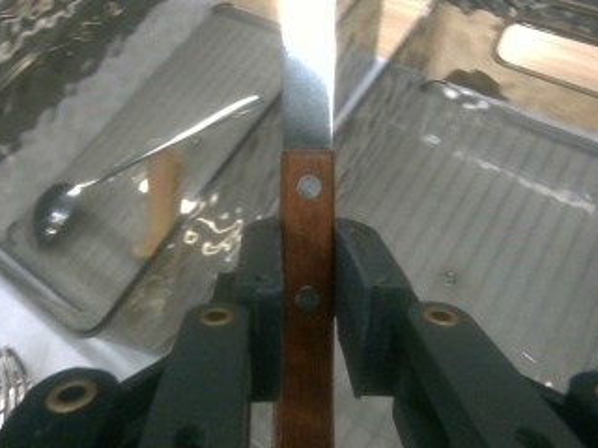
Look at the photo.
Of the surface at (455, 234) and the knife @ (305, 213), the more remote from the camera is the surface at (455, 234).
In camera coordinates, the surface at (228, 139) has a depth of 0.283 m.
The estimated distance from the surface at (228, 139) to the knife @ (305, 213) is 0.210 m.
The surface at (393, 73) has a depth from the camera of 0.216 m.
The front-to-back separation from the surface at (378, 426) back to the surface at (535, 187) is 0.050 m.
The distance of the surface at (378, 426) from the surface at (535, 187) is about 0.166 m.
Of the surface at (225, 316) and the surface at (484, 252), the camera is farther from the surface at (484, 252).
